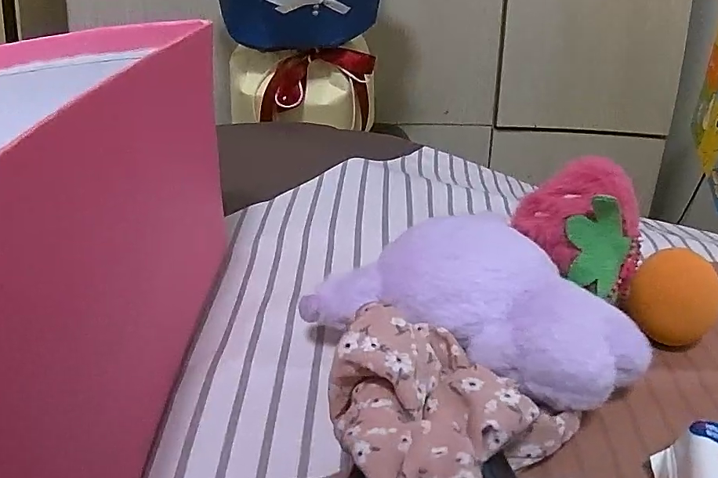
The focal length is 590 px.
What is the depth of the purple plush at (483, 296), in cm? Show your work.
Real size ≈ 10.1 cm
Opposite edges: (377, 259), (651, 355)
Apparent size = √((651 - 377)² + (355 - 259)²) = 290 px
Distance = focal length × real size / apparent size = 590 × 10.1 / 290 = 20.5 cm
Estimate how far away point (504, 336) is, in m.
0.182
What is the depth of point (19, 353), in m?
0.094
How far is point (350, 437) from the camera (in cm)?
12.8
